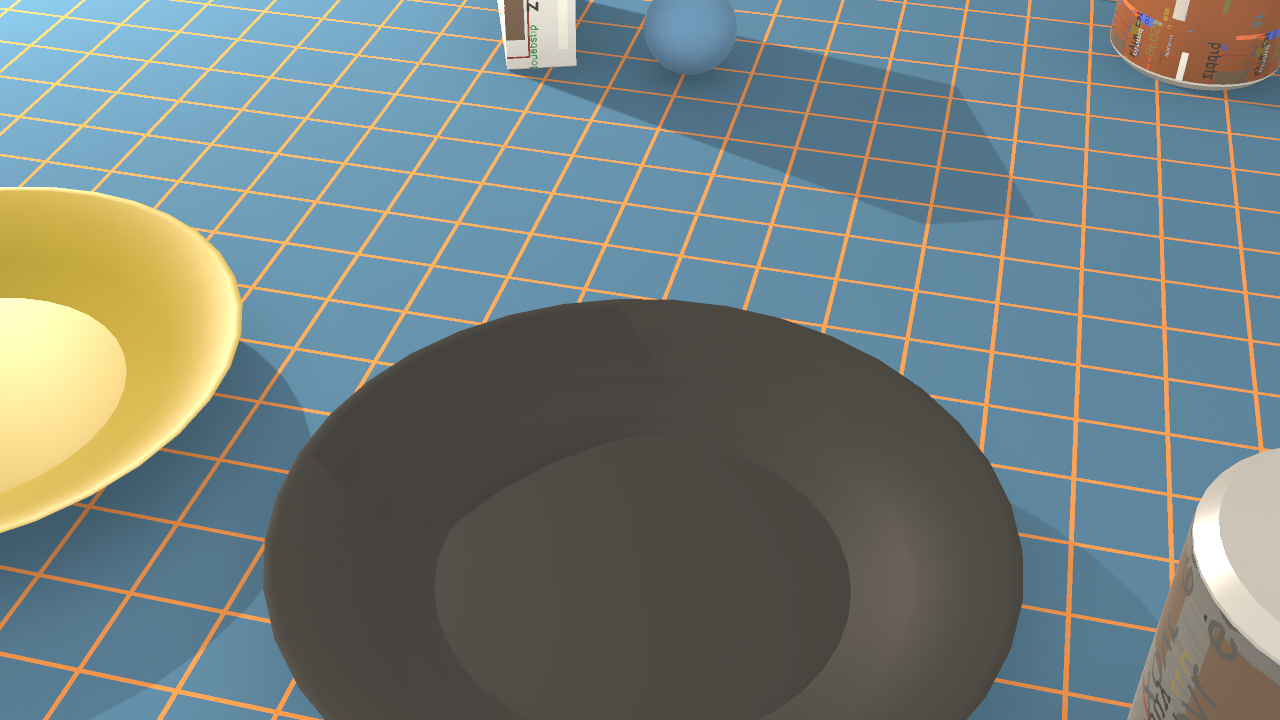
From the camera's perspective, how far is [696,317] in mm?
503

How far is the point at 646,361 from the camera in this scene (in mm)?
498

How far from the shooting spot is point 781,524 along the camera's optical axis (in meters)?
0.457

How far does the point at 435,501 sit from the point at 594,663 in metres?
0.076

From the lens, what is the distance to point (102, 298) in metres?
0.534

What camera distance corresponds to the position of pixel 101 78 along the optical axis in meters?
0.668

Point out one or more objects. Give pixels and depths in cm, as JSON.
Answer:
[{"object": "ball", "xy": [690, 33], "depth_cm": 64.9}]

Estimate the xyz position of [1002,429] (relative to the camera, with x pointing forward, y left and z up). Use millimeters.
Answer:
(497, -116, -22)

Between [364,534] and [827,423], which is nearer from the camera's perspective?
[364,534]

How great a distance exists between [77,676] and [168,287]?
0.156m

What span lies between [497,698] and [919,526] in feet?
0.425

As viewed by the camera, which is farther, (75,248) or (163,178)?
(163,178)

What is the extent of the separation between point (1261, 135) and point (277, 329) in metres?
0.404

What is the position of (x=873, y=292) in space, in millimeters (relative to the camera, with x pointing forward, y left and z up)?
(554, -83, 24)

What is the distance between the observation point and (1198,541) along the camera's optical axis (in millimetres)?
310

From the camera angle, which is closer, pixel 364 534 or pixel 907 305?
pixel 364 534

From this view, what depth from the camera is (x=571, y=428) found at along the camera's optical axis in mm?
486

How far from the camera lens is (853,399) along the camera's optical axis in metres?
0.479
